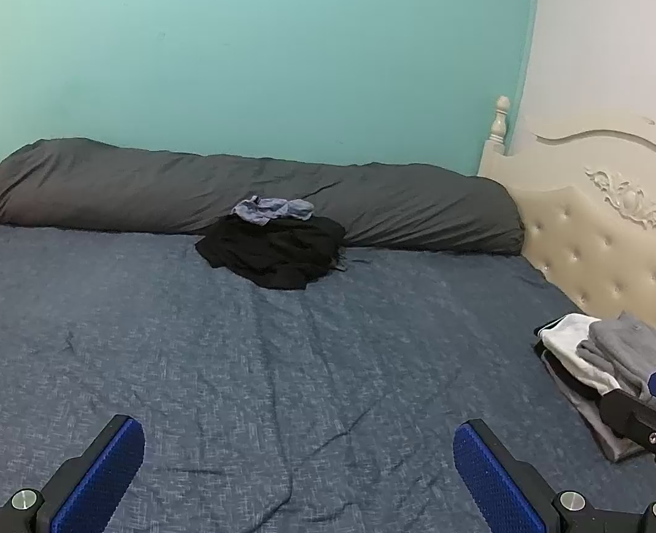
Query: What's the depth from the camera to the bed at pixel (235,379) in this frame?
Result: approximately 59.2 cm
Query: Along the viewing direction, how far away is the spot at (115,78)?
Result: approximately 104.1 cm
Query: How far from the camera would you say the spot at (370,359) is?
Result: approximately 70.8 cm
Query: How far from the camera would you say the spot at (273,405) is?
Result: approximately 56.1 cm
